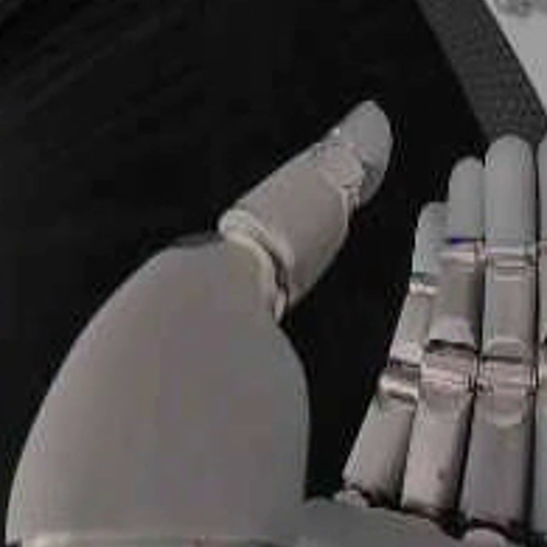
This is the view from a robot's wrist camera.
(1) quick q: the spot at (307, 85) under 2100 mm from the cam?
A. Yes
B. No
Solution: A.
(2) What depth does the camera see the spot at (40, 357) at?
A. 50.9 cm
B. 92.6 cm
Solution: B.
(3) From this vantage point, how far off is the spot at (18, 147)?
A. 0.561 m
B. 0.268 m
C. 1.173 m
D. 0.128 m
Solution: C.
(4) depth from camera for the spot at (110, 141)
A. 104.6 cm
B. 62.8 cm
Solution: A.
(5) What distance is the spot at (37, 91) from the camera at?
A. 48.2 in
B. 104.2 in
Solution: A.
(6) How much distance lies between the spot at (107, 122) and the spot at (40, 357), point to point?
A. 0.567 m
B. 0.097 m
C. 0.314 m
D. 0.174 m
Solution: A.
